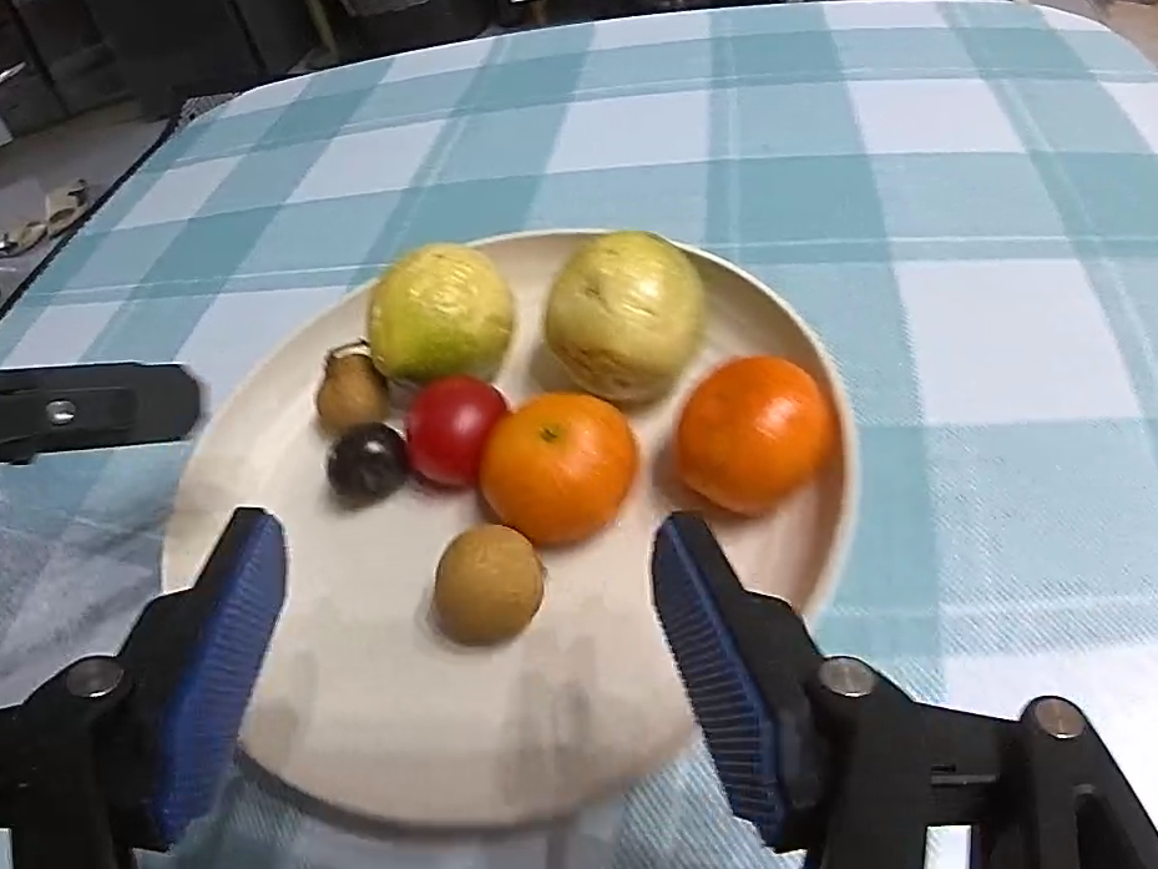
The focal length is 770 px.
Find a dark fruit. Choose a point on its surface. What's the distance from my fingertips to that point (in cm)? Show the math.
Where the fingertips would meet: at (476, 552), depth ≈ 12.9 cm
Dark fruit: at (367, 465), depth ≈ 22.4 cm
Ahead = object depth - fingertip depth = 22.4 - 12.9 = 9.5 cm
Right of the fingertips ≈ -3.1 cm
Down from the fingertips ≈ 0.0 cm
Total distance = √(ahead² + right² + down²) = √(9.5² + (-3.1)² + 0.0²) = 10.0 cm
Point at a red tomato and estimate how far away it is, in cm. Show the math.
Position in the image: (449, 420)
Opposite edges: (426, 479), (473, 378)
Apparent size = √((473 - 426)² + (479 - 378)²) = 111 px
Real size ≈ 3.2 cm
Distance = focal length · real size / apparent size = 770 · 3.2 / 111 = 22.2 cm
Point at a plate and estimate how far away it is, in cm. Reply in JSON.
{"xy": [387, 723], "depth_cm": 17.8}
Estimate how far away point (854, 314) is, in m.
0.234
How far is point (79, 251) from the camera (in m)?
0.474
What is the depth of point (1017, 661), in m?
0.137
